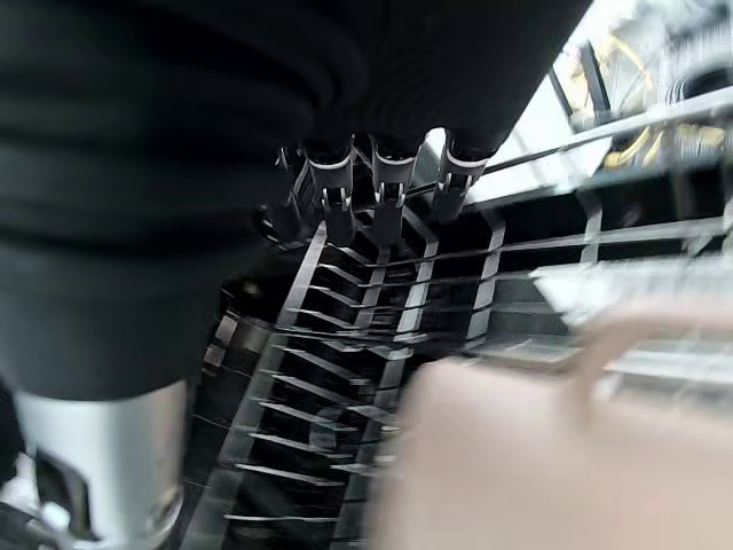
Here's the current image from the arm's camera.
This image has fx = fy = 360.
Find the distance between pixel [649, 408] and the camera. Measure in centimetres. It's 7.5 centimetres away.
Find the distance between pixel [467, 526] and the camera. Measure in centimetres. It's 7.4 centimetres away.
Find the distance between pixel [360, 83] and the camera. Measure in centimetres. It's 6.7 centimetres away.
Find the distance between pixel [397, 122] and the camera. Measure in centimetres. It's 8.4 centimetres away.
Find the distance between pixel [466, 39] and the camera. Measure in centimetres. It's 6.4 centimetres away.
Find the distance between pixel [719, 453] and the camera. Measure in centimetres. It's 6.9 centimetres away.
